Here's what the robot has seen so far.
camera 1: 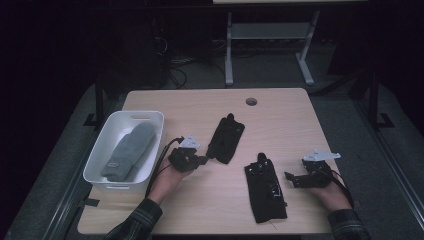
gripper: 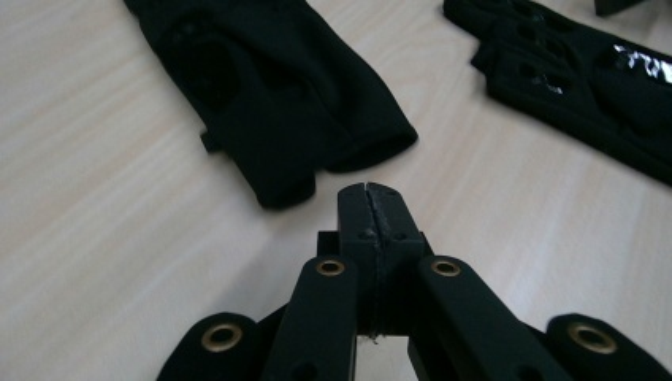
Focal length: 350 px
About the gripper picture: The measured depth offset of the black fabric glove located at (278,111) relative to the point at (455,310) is 10 cm.
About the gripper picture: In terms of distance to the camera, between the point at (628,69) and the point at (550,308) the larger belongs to the point at (628,69).
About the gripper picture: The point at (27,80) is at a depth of 18 cm.
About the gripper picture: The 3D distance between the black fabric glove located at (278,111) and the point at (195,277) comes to 8 cm.
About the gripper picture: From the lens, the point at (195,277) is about 14 cm away.
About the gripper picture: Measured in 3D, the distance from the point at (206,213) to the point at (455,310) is 12 cm.
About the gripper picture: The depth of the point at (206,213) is 15 cm.
